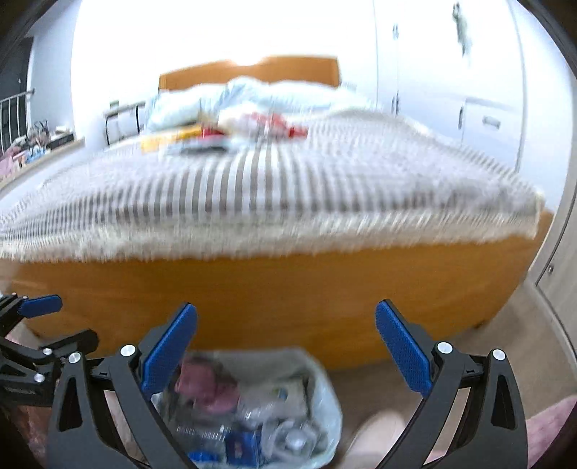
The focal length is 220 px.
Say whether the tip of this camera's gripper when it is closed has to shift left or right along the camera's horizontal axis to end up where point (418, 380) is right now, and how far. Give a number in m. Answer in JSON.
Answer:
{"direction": "right", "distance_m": 0.048}

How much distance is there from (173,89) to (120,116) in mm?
612

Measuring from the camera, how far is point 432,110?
110.4 centimetres

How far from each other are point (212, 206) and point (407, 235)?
0.18 m

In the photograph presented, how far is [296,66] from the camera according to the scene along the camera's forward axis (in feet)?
5.32

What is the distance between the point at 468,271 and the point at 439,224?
13.9 cm

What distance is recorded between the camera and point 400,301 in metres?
0.26

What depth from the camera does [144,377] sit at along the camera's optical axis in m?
0.06

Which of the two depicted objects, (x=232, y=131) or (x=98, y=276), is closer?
(x=98, y=276)

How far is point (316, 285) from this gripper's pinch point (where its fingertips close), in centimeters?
10.0

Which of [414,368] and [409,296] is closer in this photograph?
[414,368]

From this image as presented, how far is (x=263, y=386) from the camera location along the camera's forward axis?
0.32 m

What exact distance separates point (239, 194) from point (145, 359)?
14.3 cm

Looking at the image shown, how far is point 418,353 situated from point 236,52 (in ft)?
7.85

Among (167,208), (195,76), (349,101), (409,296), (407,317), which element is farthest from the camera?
(195,76)

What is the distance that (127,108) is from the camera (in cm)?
144.2

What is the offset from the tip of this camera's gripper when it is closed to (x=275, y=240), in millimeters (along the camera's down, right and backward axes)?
(-35, -11, -56)

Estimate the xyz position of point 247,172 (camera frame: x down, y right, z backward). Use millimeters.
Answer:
(-58, -34, -184)

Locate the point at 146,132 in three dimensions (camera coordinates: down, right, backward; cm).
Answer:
(-73.9, -96.9, -118.3)

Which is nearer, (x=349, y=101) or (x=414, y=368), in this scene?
(x=414, y=368)

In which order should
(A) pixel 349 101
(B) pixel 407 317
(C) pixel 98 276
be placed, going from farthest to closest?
(A) pixel 349 101 > (B) pixel 407 317 > (C) pixel 98 276

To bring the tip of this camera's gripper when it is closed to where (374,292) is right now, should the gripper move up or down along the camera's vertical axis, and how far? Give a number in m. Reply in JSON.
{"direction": "down", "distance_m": 0.026}

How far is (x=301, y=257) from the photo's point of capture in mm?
200

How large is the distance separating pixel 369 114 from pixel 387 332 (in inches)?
36.72

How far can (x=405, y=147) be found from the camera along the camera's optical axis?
32.7cm

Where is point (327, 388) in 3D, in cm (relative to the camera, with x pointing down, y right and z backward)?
(19.7, 5.4, -24.2)

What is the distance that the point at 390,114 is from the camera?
2.390 feet
